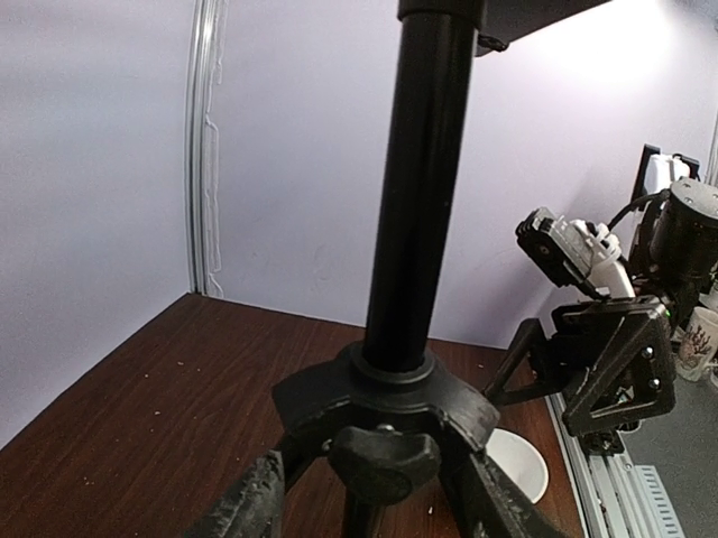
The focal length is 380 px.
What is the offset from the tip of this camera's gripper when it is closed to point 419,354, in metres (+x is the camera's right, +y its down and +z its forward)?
(0.013, -0.031, 0.012)

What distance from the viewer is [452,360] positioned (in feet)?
2.050

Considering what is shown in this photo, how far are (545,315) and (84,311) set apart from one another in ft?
2.667

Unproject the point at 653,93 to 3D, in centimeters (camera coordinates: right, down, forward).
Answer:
(51.5, -33.8, 49.3)

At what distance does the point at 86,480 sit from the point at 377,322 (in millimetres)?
429

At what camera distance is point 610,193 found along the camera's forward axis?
1.909ft

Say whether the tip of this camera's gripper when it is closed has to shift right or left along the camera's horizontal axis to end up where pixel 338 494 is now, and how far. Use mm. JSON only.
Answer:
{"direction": "left", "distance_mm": 35}

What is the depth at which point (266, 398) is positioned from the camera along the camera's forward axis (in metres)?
0.487

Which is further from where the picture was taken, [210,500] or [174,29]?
[174,29]

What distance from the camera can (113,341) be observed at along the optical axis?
524mm

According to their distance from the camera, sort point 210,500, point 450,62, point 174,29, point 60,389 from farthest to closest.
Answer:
point 174,29, point 60,389, point 210,500, point 450,62

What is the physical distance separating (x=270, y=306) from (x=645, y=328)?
28.55 inches

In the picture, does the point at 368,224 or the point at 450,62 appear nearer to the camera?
the point at 450,62

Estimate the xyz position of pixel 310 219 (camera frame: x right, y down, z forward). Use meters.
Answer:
(-0.113, -0.116, 0.705)

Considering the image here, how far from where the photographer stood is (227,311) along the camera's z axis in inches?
27.14

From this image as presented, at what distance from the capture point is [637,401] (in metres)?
0.177

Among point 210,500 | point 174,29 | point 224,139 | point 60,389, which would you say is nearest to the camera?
point 210,500

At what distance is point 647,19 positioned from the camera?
0.441 m

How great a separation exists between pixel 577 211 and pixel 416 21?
65.2 cm

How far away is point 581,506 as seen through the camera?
0.345m

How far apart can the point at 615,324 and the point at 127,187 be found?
663 millimetres

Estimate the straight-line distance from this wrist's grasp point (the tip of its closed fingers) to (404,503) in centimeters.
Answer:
32.5

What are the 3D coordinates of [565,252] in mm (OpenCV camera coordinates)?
(123, -17, 215)

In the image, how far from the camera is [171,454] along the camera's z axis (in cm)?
36.7

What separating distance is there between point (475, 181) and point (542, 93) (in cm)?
20.0

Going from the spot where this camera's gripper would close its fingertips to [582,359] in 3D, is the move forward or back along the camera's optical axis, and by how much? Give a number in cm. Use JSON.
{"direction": "forward", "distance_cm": 15.6}

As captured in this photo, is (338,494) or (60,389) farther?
(60,389)
